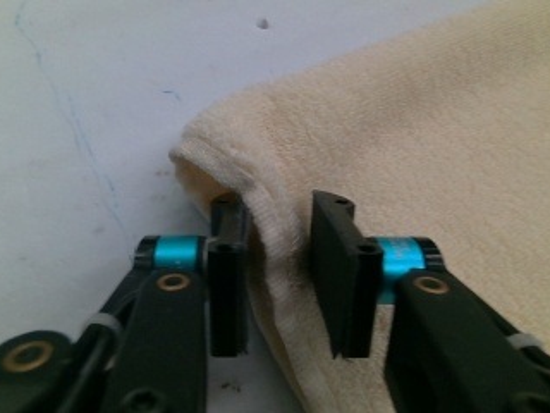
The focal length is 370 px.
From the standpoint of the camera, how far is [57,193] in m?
0.108

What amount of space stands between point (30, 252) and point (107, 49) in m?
0.085

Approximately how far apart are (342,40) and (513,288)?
0.393 ft

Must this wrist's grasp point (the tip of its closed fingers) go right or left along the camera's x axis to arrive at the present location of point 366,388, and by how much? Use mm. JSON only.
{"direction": "right", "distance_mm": 21}

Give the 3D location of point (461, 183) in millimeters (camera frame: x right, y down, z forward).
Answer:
(60, -8, 126)

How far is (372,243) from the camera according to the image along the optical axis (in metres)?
0.075

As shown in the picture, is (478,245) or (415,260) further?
(478,245)

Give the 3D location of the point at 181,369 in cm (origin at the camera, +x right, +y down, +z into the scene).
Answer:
(-1.3, 2.2, 5.0)

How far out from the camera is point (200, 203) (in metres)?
0.097

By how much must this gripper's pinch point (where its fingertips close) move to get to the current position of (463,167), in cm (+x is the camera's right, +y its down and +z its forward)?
(6.3, -2.1, 1.7)

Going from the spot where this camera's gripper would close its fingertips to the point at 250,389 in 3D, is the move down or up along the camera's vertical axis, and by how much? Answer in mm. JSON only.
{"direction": "down", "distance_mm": 39}

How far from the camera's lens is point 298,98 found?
108 mm

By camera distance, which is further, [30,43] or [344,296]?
[30,43]

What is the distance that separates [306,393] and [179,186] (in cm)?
7.0

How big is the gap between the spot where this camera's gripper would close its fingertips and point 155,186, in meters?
0.040

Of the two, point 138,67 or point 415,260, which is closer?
point 415,260

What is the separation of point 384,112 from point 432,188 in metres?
0.029

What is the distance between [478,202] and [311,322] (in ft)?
0.232

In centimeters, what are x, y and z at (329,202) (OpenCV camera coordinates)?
(1.3, -0.1, 9.1)

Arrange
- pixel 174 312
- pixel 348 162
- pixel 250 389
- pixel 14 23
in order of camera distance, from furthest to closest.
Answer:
pixel 14 23
pixel 348 162
pixel 250 389
pixel 174 312

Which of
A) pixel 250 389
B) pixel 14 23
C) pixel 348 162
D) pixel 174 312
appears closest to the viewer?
pixel 174 312

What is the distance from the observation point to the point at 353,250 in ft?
0.238

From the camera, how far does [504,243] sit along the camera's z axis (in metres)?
0.114

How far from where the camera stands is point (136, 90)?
13.3cm

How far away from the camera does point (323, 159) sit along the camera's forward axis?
0.109 meters

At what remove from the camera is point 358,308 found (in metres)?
0.073
